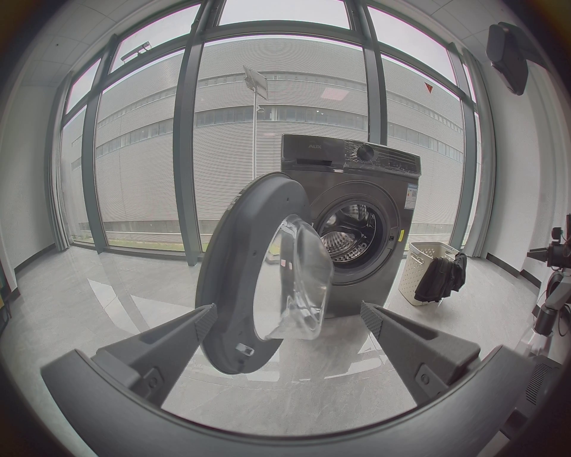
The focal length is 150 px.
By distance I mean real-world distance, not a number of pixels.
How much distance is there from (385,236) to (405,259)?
1078 millimetres

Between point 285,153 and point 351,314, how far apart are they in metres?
0.837

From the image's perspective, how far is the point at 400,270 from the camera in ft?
3.742

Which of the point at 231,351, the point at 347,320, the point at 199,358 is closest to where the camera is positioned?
the point at 231,351

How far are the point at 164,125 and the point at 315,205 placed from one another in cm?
138.1

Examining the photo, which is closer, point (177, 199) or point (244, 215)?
point (244, 215)

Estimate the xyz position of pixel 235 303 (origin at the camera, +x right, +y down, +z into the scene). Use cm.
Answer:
(-6.1, 9.4, 17.4)

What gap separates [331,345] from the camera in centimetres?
58.9

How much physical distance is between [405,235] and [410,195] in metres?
0.184

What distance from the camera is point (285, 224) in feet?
0.969

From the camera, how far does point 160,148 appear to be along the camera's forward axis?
972mm

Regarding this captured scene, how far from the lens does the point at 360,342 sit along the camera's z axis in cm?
58.8

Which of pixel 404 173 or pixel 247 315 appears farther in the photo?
pixel 404 173

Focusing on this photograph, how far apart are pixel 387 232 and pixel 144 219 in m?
1.920

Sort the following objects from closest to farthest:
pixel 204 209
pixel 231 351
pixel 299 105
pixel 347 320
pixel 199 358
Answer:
pixel 231 351 → pixel 199 358 → pixel 347 320 → pixel 299 105 → pixel 204 209

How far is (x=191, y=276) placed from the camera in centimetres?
106.7

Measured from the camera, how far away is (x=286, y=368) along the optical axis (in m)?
0.494

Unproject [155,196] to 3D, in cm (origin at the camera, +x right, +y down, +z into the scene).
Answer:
(-115.5, -28.1, 111.7)

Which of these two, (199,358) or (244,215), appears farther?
(199,358)

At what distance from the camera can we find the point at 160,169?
103.3 centimetres

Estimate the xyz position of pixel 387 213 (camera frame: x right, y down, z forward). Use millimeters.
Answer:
(428, -60, 571)

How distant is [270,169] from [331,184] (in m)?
0.715

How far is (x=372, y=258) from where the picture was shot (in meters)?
0.635
